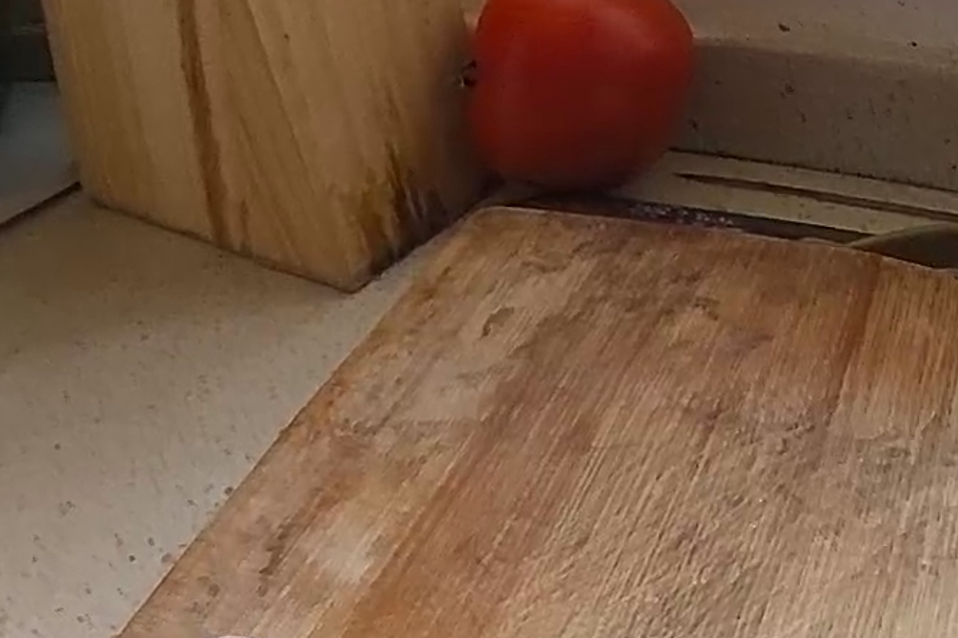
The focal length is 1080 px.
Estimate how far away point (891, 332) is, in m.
0.24
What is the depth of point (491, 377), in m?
0.24
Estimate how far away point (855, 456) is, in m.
0.21
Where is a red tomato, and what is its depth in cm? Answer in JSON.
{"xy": [578, 75], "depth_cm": 31.6}
